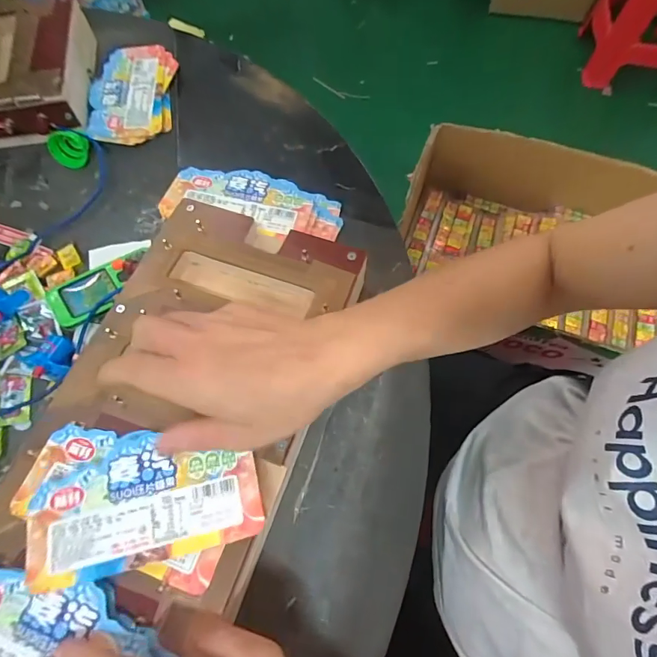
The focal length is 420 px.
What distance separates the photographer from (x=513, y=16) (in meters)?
1.885

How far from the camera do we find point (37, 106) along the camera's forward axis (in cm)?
45.9

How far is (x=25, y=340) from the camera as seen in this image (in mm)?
394

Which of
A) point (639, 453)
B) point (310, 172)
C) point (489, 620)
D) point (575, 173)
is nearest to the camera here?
point (639, 453)

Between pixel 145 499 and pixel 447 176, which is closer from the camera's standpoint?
pixel 145 499

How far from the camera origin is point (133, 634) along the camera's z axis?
0.816ft

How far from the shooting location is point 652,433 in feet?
0.697

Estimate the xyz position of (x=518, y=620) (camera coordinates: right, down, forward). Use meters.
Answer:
(0.146, 0.224, 0.323)

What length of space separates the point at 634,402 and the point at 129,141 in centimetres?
53.4

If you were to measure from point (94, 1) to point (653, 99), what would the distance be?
2.028 metres

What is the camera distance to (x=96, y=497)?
0.277 metres

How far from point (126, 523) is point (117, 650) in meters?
0.067

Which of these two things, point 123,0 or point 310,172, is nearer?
point 310,172

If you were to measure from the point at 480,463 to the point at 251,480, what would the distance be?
23.2cm

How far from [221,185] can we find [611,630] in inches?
18.30

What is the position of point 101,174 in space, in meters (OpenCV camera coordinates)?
(-0.258, -0.174, 0.478)

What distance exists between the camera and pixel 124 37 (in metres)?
0.591

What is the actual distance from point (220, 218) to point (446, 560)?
38.3 cm

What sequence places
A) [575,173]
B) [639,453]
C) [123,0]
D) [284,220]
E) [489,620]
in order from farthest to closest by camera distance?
[123,0]
[575,173]
[284,220]
[489,620]
[639,453]

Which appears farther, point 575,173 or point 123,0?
point 123,0

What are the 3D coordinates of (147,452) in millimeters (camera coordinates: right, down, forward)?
(-125, 85, 289)

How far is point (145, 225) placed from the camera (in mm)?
451

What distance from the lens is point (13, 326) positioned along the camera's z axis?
39.9cm
